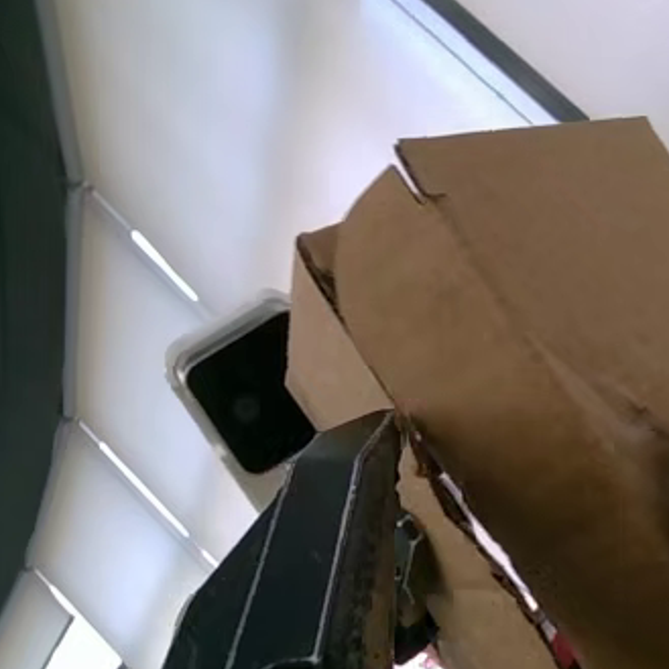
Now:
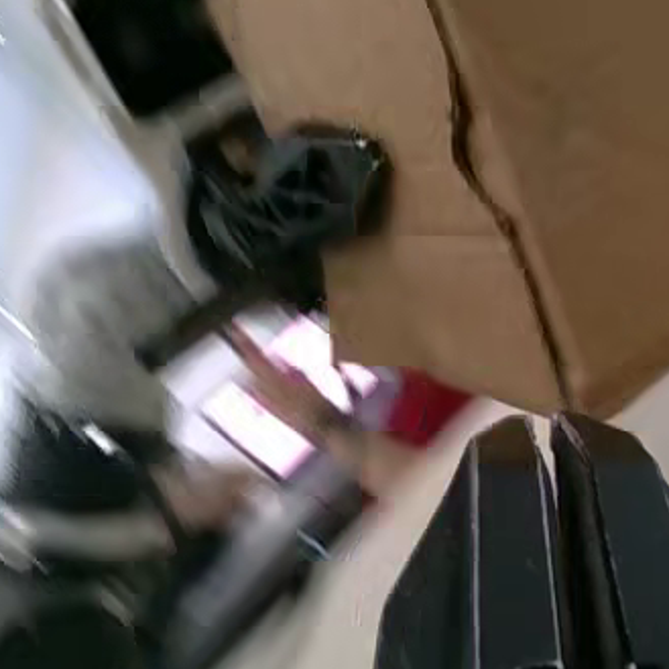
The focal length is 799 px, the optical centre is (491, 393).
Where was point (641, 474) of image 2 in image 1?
on the gripper
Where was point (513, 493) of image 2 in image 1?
on the gripper
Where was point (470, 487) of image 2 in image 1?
on the gripper
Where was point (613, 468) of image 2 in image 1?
on the gripper
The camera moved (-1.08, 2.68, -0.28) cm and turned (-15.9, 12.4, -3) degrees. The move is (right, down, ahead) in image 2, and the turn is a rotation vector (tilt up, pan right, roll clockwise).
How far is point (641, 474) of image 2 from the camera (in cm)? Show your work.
Same point in image 1: it moves with the camera, so can't triangulate
Depth ≈ 7.7 cm
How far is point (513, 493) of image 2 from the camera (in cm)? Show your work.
Same point in image 1: it moves with the camera, so can't triangulate
Depth ≈ 7.5 cm
